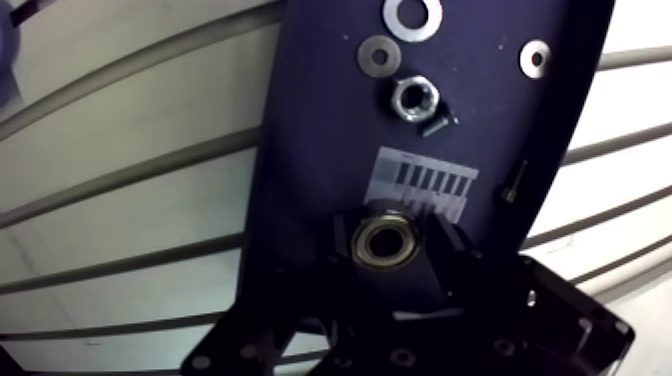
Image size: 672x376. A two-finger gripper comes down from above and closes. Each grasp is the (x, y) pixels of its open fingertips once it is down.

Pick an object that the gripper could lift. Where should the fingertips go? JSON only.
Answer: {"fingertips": [[383, 164], [428, 19]]}

